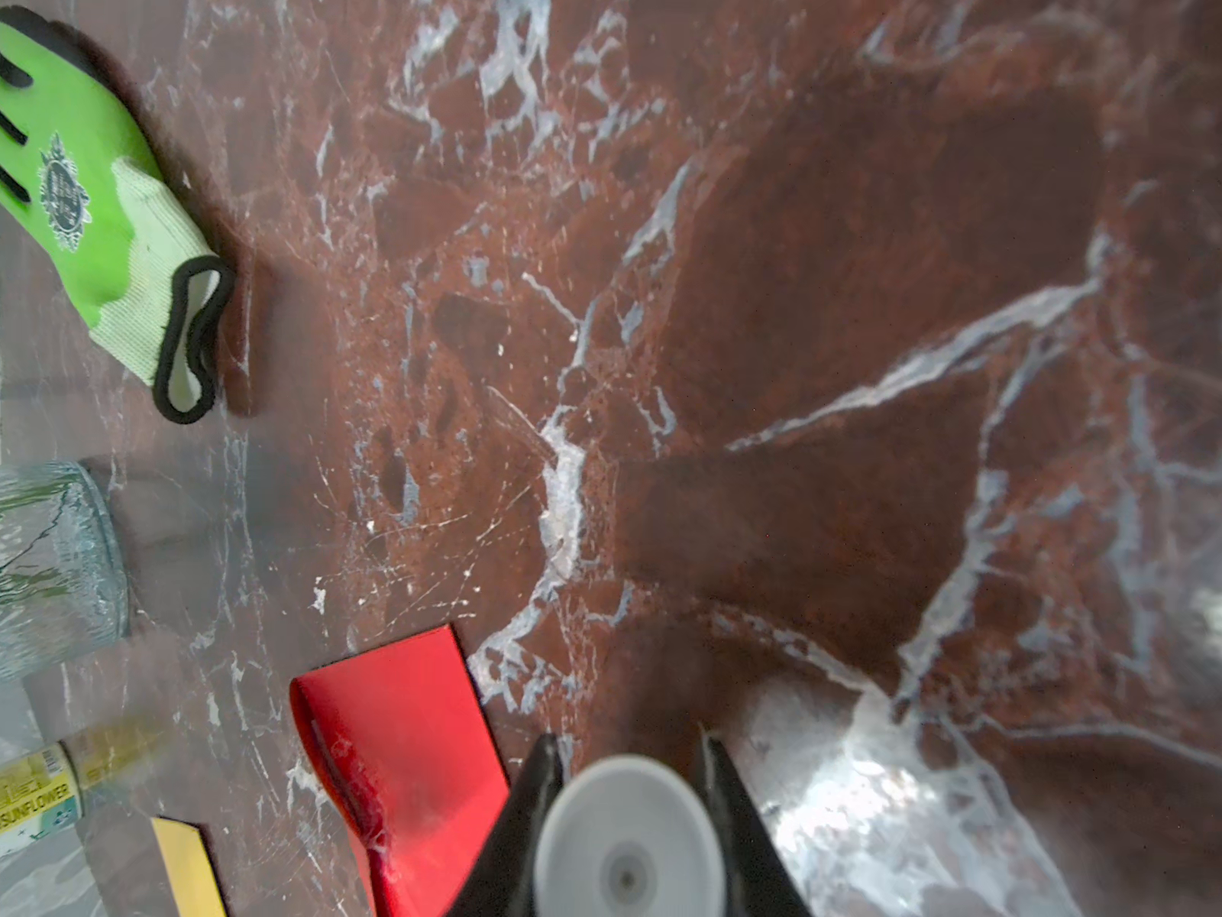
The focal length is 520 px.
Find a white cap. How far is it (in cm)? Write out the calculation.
Location: (628, 857)
Opposite edges: (540, 835), (716, 835)
Apparent size = 716 − 540 = 176 px
Physical size ≈ 2.4 cm
Depth = focal length × physical size ÷ apparent size = 520 × 2.4 ÷ 176 = 7.1 cm
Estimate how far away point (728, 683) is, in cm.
11.3
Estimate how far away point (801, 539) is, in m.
0.10
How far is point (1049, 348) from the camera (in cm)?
7.6
